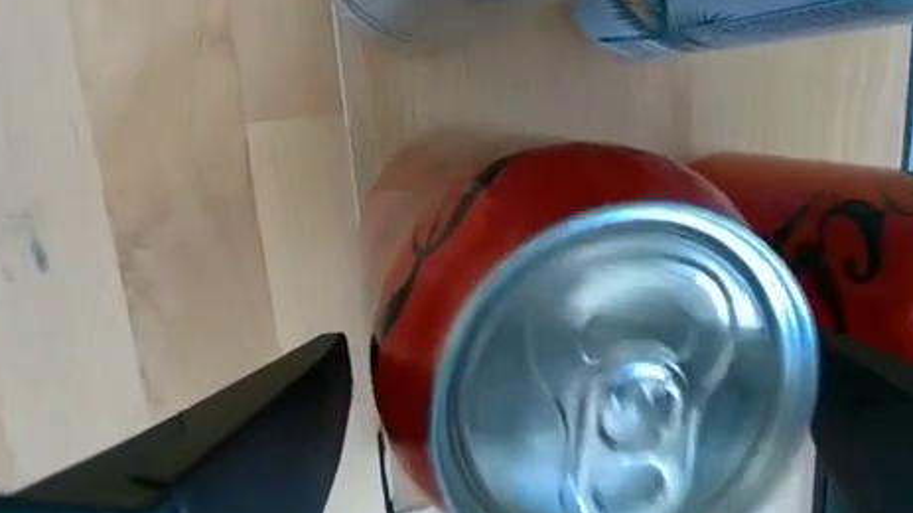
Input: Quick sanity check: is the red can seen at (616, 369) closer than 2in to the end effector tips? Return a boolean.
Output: True
